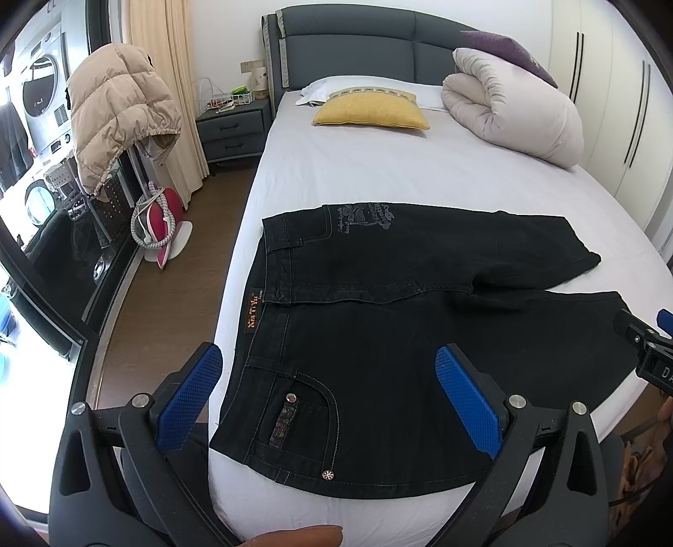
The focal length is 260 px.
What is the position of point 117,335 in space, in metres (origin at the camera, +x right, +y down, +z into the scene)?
(-1.122, 0.306, 1.018)

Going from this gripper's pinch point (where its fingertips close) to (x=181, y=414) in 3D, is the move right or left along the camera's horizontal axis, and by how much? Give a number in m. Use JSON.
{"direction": "left", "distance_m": 0.050}

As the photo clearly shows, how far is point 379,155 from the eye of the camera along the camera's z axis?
25.83 inches

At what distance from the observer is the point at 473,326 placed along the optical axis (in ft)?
0.986

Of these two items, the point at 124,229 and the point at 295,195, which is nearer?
the point at 295,195

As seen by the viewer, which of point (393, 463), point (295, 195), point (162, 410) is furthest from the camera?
point (295, 195)

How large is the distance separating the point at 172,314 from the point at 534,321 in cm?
135.4

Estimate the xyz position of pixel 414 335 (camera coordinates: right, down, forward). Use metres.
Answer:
(0.103, 0.071, 0.298)

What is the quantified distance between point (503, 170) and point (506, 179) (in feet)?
0.277

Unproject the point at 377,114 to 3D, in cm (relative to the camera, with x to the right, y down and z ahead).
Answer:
(17.4, -59.7, 81.0)

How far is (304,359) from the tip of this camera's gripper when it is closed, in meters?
0.168

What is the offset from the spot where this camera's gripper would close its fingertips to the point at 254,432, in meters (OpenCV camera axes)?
(-0.077, 0.125, 0.097)

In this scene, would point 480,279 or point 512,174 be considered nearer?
point 480,279

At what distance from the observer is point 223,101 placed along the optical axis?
165.6 centimetres

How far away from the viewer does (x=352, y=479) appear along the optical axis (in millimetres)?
195

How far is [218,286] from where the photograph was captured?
1217mm

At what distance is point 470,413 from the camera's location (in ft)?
0.247

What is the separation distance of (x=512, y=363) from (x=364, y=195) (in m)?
0.407

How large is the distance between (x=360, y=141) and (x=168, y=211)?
110.7cm

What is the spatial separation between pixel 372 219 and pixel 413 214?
0.277ft

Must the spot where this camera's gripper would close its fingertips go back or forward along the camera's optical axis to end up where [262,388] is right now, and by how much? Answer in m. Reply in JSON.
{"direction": "forward", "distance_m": 0.132}

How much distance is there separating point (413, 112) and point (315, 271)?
821mm

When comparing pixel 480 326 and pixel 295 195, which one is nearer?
pixel 480 326

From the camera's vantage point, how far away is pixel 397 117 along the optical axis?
2.635 feet

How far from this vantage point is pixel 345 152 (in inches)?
26.47

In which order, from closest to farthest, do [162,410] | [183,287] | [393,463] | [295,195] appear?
[162,410] < [393,463] < [295,195] < [183,287]

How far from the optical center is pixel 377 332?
1.001ft
